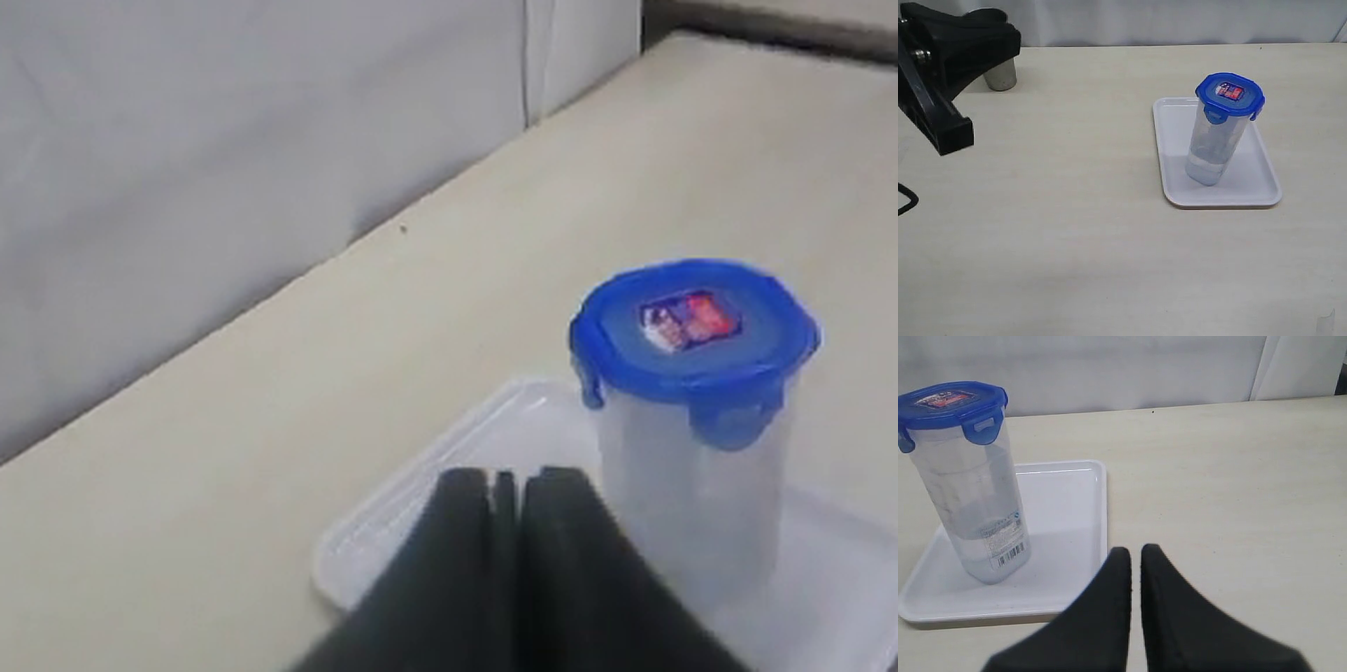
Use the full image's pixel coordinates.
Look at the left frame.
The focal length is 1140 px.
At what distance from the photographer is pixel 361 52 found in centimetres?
80.3

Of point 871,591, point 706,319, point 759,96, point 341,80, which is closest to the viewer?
point 706,319

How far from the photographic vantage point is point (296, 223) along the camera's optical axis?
31.73 inches

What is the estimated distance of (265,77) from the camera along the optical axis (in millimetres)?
749

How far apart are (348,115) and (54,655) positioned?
407 millimetres

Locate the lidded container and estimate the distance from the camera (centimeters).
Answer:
(701, 494), 44.2 centimeters

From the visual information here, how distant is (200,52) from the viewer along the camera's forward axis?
70.9 cm

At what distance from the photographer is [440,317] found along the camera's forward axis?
760mm

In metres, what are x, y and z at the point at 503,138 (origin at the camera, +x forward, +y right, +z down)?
(0.951, 0.046, -0.166)

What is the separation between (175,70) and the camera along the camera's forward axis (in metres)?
0.699

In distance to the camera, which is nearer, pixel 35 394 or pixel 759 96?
pixel 35 394

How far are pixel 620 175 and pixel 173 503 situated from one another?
429 mm

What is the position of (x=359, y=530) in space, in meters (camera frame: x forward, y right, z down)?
(0.602, -0.046, 0.101)

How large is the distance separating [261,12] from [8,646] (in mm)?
398

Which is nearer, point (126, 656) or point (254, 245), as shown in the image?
point (126, 656)

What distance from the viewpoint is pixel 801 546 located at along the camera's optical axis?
0.548m

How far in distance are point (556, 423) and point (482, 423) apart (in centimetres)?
4.3

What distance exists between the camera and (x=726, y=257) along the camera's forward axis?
0.766 metres
